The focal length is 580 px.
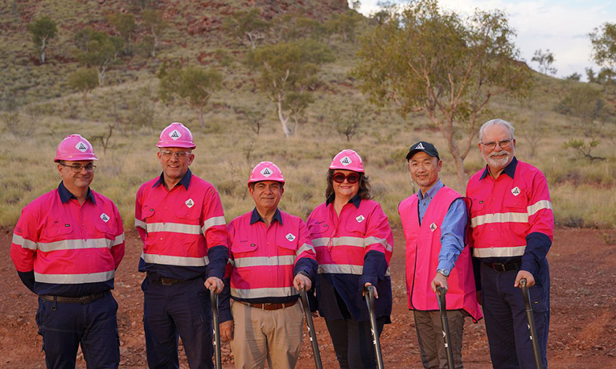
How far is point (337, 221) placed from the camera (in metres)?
4.72

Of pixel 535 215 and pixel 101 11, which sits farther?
pixel 101 11

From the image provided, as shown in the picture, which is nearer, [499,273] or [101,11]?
[499,273]

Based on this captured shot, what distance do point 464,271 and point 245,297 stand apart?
5.53ft

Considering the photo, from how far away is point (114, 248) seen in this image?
4996mm

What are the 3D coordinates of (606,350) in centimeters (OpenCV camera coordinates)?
(343, 191, 664)

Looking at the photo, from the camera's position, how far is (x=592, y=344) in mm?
6844

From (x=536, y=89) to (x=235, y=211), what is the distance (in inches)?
1934

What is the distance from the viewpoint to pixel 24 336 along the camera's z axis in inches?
293

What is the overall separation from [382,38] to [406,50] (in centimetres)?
120

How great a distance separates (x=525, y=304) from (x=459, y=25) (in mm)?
12423

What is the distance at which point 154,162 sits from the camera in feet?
64.4

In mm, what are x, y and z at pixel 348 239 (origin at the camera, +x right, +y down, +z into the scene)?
(328, 444, 4629)

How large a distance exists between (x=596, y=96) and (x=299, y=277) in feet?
145

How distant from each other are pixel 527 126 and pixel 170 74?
969 inches

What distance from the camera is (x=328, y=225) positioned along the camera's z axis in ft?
15.5

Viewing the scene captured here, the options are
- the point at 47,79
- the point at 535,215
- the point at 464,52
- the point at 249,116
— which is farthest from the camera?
the point at 47,79

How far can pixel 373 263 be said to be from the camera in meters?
4.43

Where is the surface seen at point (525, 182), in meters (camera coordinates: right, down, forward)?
(1.67, -0.01, 4.44)

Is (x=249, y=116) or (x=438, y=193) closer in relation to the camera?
(x=438, y=193)

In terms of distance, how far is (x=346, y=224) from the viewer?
4.66m

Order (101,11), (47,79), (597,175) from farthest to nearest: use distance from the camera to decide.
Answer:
(101,11) > (47,79) > (597,175)

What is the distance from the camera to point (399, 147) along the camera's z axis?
28.1 meters
